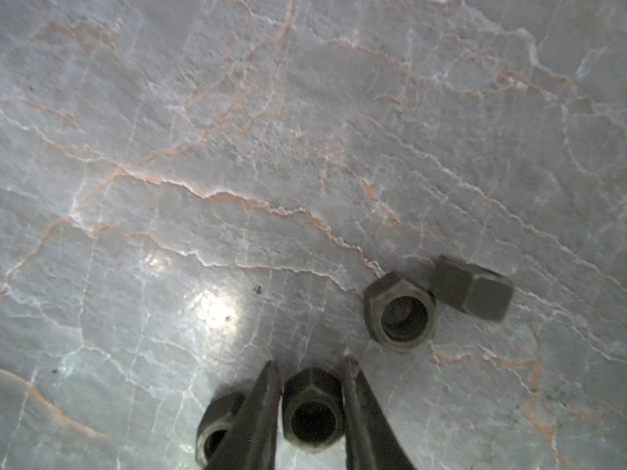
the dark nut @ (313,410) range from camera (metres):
0.092
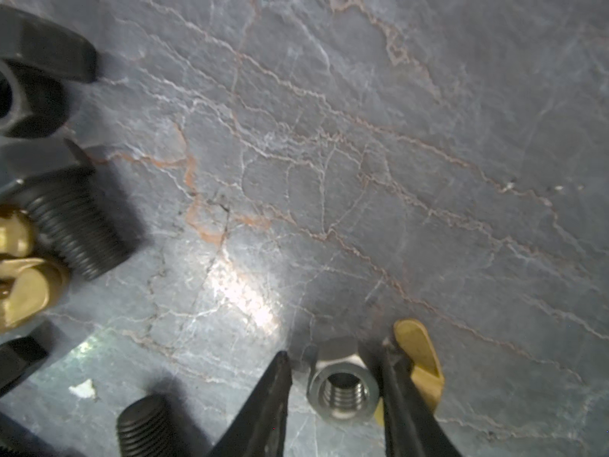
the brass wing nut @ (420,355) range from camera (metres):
0.088
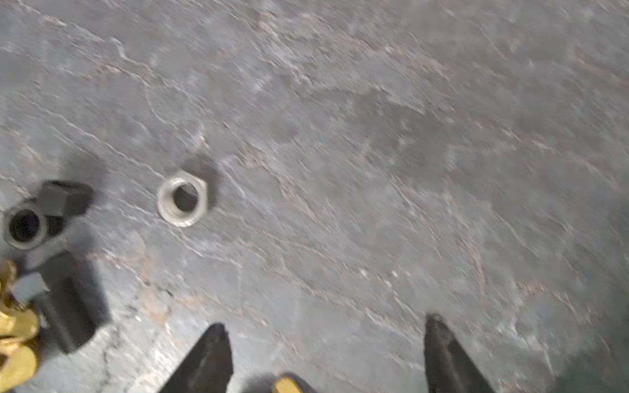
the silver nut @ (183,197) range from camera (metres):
0.197
